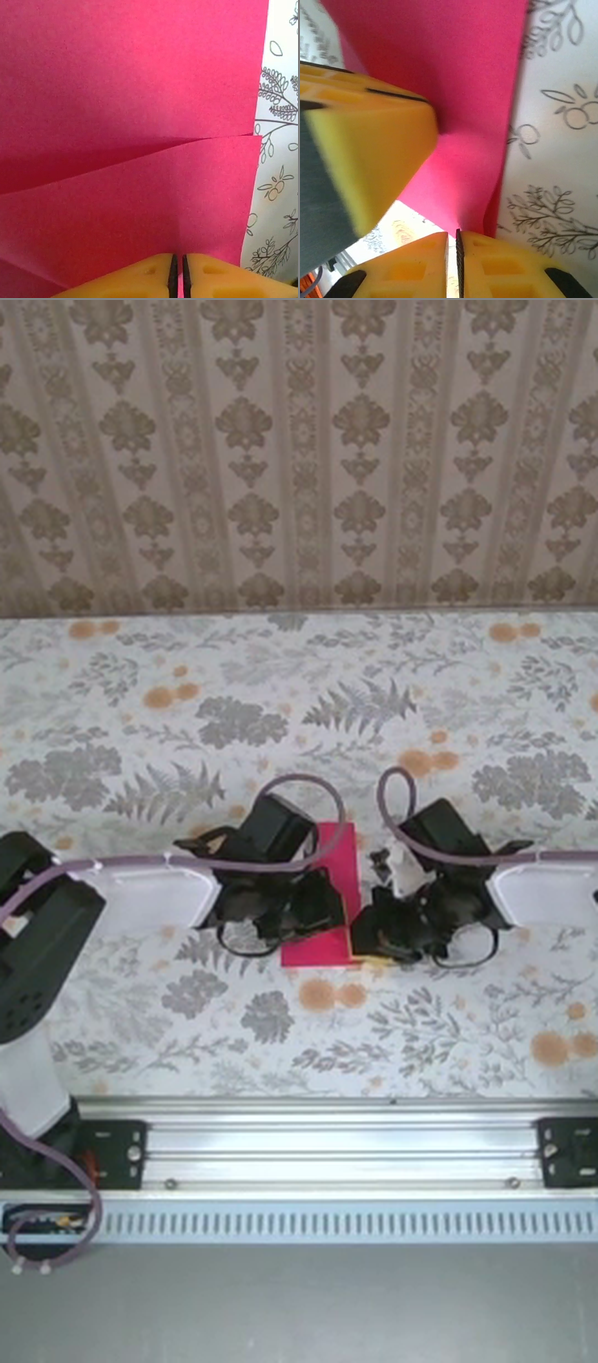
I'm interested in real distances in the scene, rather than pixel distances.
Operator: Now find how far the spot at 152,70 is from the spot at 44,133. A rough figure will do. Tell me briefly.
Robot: 1 inch
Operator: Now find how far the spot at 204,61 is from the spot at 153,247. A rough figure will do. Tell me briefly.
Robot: 2 inches
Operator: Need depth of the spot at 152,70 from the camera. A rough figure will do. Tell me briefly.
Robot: Looks like 3 inches.
